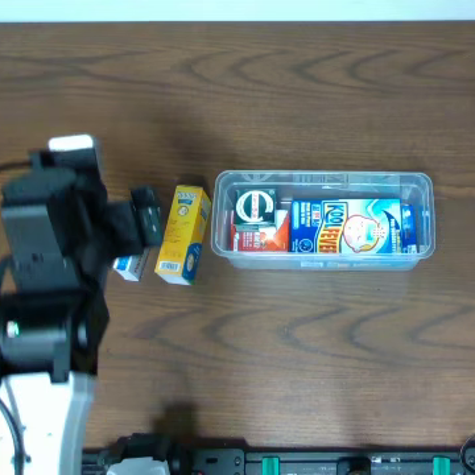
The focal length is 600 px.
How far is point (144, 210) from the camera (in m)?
0.622
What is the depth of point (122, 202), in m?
0.592
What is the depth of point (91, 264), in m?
0.523
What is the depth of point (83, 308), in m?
0.469
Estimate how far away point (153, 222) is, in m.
0.631
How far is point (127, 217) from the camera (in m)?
0.601
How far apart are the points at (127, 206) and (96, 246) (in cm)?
6.1
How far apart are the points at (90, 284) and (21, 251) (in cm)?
6.5
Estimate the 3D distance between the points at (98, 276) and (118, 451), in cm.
27.0
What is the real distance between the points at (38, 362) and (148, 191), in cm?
23.0
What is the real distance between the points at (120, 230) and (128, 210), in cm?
2.4
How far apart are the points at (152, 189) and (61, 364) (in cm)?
23.1
